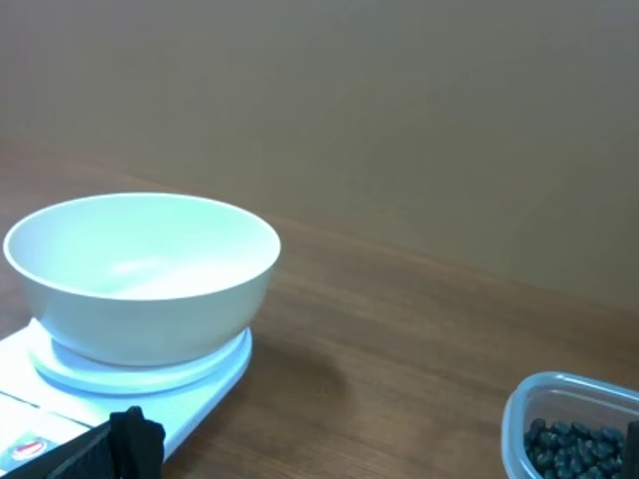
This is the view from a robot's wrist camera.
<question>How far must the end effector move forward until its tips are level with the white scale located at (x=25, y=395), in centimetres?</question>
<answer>16.7 centimeters</answer>
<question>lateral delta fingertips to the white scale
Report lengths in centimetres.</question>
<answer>left 22.3 centimeters</answer>
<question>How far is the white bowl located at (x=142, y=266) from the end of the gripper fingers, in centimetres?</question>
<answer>36.9 centimeters</answer>
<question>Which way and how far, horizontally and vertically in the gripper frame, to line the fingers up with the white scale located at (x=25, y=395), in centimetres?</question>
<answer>left 22.3 centimeters, down 13.1 centimeters</answer>
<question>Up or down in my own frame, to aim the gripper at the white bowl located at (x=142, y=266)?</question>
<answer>down</answer>
